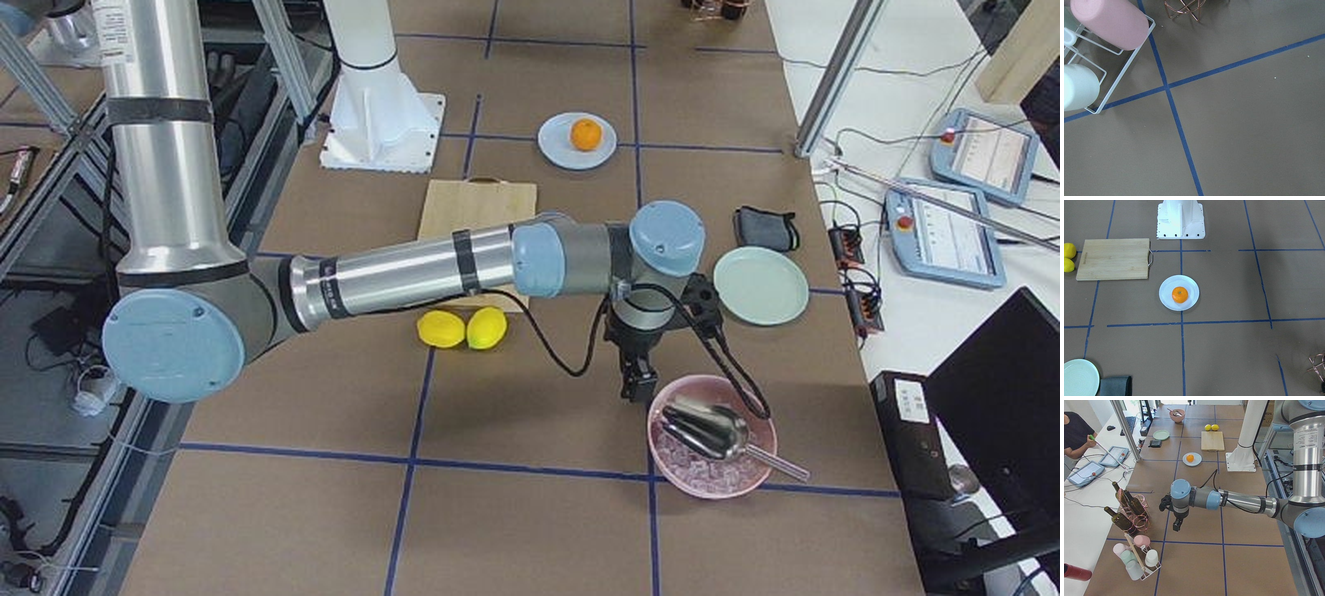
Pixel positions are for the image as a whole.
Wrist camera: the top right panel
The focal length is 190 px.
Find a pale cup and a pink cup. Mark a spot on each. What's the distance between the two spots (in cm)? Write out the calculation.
Pale cup: at (1077, 88), depth: about 27.1 cm
Pink cup: at (1108, 22), depth: about 25.7 cm
Offset in the image plane: about 10.2 cm
Depth offset = 27.1 - 25.7 = 1.4 cm
Straight-line distance = sqrt(offset in the image plane^2 + depth offset^2) = sqrt(10.2^2 + 1.4^2) = 10.3 cm
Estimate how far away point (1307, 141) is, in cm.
38.6
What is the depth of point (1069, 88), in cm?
26.1
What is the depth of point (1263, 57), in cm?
39.7
